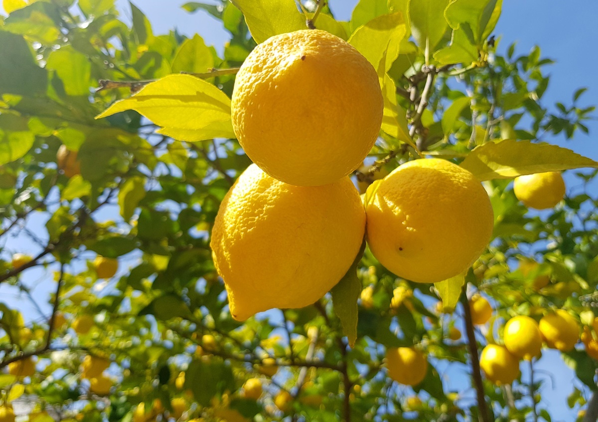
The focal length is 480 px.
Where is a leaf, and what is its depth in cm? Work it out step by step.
Pixel: (182, 108)
Edge pixels: (110, 105), (229, 115)
Apparent size = sqrt((229 - 110)**2 + (115 - 105)**2) = 119 px
True size ~ 5.8 cm
Depth = focal length * true size / apparent size = 480 * 5.8 / 119 = 23.4 cm
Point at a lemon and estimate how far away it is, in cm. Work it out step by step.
Pixel: (306, 107)
Edge pixels: (282, 34), (330, 182)
Apparent size = sqrt((330 - 282)**2 + (182 - 34)**2) = 156 px
True size ~ 6.4 cm
Depth = focal length * true size / apparent size = 480 * 6.4 / 156 = 19.7 cm
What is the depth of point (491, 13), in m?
0.292
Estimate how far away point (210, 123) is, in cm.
23.9
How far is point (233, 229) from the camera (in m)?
0.234
